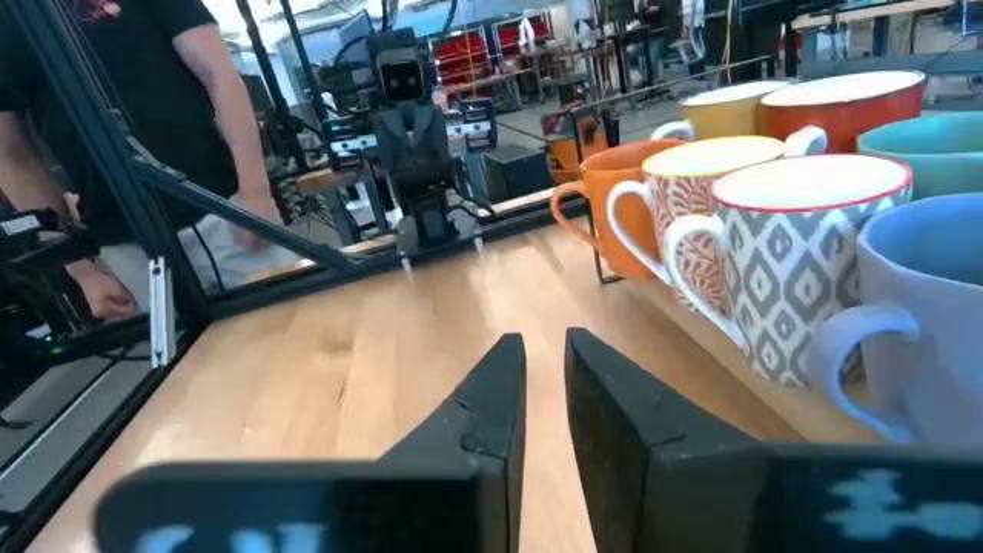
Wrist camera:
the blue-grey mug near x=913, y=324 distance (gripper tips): 149 millimeters
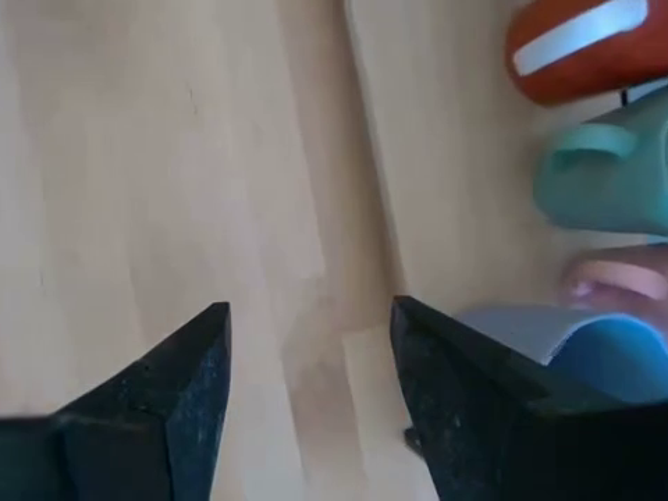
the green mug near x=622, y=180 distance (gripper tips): 235 millimeters
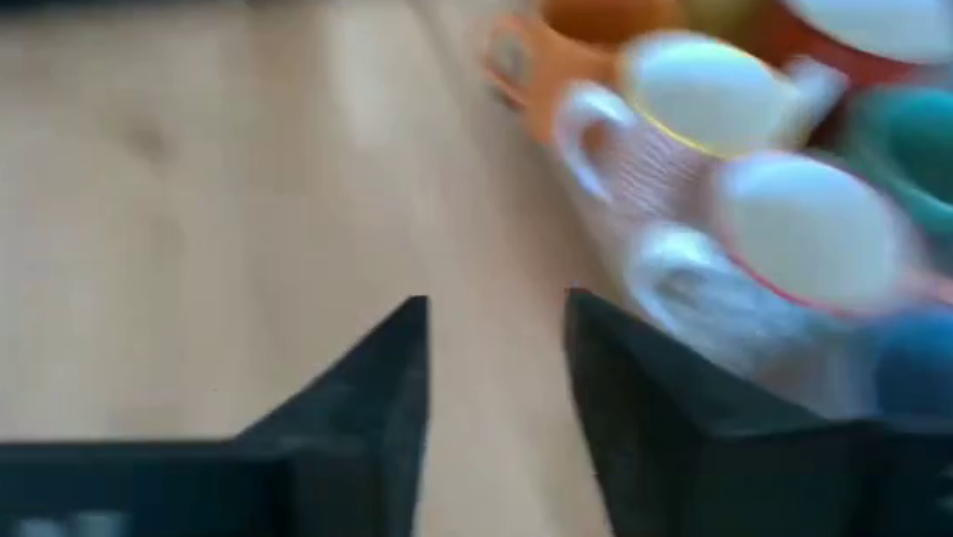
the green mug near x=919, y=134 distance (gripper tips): 338 millimeters
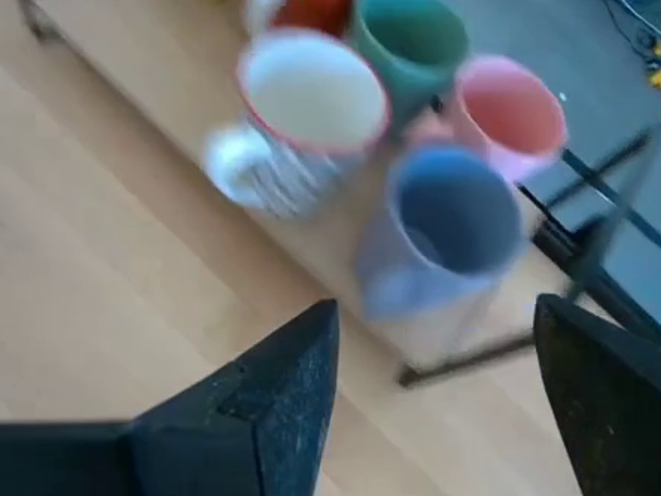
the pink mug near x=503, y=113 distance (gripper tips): 291 millimeters
